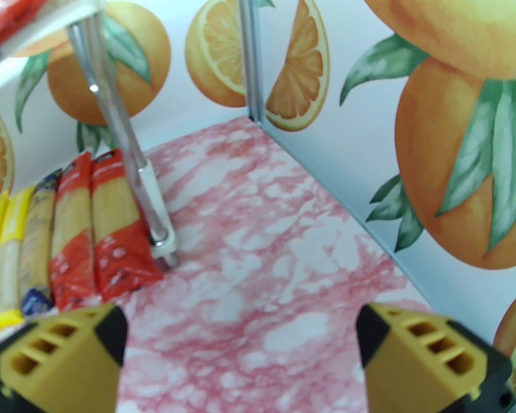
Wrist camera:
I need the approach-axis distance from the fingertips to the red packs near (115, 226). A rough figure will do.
19 cm

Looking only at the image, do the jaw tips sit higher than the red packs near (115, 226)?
no

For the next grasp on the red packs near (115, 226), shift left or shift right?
left

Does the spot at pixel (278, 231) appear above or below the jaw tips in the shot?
above

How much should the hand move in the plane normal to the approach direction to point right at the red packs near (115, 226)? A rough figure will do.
left: 15 cm; down: 8 cm

